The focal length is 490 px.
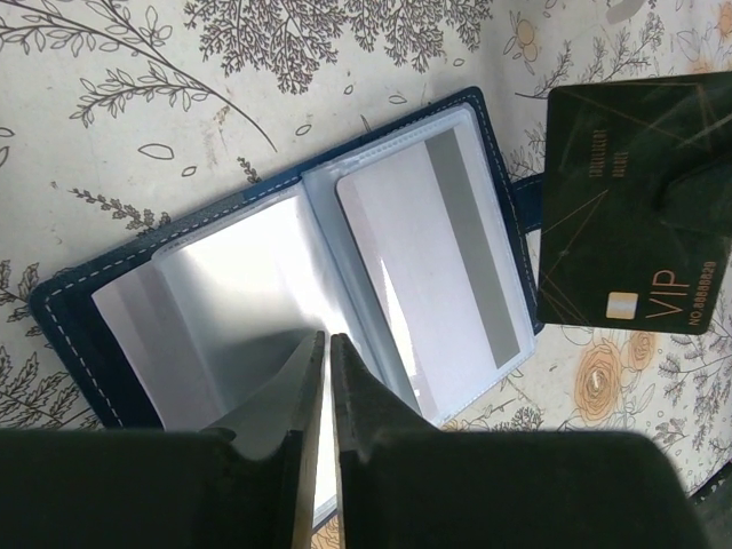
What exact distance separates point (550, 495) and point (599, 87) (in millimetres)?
139

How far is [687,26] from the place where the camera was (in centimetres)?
27.3

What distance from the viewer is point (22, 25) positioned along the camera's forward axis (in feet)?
0.343

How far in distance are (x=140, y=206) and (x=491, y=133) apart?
0.127 m

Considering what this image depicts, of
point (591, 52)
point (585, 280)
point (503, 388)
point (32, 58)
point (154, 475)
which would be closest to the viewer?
point (154, 475)

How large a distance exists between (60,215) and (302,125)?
70 mm

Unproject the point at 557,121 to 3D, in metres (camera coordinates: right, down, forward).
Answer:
(0.056, -0.045, 0.148)

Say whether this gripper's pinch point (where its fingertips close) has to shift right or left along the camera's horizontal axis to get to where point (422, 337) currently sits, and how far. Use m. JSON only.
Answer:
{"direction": "right", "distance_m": 0.029}

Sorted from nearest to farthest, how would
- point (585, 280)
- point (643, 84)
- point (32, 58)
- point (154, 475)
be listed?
point (154, 475), point (32, 58), point (643, 84), point (585, 280)

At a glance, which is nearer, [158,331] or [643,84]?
[158,331]

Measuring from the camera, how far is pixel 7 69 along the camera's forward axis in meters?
0.104

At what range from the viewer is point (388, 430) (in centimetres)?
7.8

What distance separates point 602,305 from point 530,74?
0.097 metres

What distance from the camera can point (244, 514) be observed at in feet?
0.162

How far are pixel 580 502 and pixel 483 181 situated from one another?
5.81 inches

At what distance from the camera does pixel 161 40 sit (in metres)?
0.122

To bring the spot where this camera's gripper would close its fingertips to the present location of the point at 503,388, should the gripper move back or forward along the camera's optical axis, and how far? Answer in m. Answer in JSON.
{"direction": "forward", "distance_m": 0.056}

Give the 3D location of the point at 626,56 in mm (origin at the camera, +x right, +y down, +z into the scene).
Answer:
(123, -104, 241)

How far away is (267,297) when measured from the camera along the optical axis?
135 mm

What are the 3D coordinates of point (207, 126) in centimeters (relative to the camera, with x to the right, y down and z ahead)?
(-4.3, -4.0, 13.0)

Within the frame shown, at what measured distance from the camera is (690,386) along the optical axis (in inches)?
11.90

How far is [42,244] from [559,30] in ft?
0.690

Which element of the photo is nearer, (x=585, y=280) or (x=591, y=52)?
(x=585, y=280)

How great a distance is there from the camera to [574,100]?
0.144 meters

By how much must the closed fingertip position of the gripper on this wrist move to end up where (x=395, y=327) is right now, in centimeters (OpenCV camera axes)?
(2.0, -0.4, 0.3)

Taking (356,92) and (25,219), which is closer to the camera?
(25,219)

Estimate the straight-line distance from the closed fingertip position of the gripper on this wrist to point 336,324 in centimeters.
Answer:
0.6
